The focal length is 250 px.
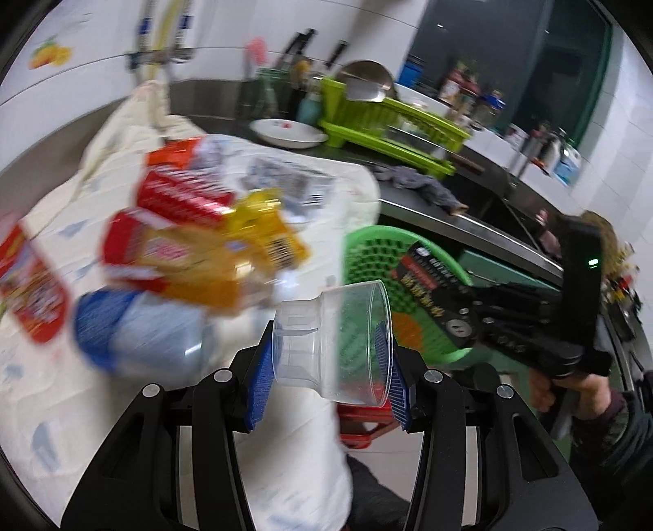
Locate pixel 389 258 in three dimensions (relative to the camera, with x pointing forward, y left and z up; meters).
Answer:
(0.501, -0.122, 0.010)

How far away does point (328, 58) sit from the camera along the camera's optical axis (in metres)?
0.663

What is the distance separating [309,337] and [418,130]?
0.637 metres

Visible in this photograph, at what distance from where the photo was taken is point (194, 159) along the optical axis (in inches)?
10.30

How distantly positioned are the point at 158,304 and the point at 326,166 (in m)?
0.420

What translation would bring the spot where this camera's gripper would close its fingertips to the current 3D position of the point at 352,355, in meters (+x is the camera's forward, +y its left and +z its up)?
(-0.035, -0.010, -0.002)

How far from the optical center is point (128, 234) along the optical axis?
156 millimetres

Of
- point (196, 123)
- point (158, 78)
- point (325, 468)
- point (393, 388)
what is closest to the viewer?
point (393, 388)

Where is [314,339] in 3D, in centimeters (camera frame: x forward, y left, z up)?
(10.0, 0.6, -3.1)

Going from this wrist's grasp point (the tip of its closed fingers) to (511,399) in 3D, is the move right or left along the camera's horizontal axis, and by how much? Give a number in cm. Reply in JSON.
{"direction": "right", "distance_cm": 6.0}

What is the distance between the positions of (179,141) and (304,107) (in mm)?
489

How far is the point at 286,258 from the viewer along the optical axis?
234 mm

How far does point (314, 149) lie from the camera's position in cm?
56.8

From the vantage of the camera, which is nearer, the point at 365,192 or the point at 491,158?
the point at 365,192

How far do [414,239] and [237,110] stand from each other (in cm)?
61.0

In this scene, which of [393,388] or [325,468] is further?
[325,468]

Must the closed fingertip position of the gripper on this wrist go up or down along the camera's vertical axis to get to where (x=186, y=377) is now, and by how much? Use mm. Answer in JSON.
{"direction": "down", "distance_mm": 34}

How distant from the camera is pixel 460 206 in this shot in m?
0.504

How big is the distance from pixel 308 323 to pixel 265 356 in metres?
0.023

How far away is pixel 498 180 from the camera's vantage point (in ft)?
2.831

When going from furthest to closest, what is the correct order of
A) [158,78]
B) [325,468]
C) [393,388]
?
1. [158,78]
2. [325,468]
3. [393,388]

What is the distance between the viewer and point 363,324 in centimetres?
10.2

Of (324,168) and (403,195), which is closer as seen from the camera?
(324,168)

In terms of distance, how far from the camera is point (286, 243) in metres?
0.228

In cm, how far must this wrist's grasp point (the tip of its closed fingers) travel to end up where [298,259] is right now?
12.2

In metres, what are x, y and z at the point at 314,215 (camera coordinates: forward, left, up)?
(0.349, 0.020, 0.067)

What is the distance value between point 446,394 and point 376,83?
0.652 m
